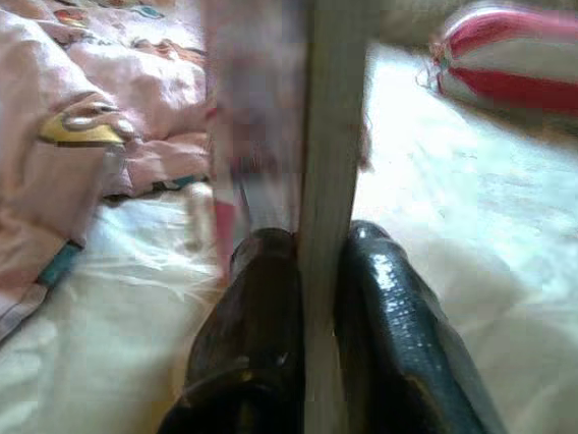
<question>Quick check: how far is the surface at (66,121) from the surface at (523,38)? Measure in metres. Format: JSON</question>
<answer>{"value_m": 0.945}</answer>
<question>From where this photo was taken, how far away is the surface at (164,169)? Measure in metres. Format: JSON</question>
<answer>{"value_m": 0.331}</answer>
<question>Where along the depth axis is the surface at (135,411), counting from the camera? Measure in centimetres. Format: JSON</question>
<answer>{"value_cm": 18.5}</answer>
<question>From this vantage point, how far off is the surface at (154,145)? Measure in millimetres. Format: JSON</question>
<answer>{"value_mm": 354}</answer>
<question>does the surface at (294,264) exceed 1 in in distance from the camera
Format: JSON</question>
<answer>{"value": true}</answer>
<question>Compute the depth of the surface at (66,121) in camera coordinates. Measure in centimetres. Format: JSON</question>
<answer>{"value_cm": 24.7}</answer>
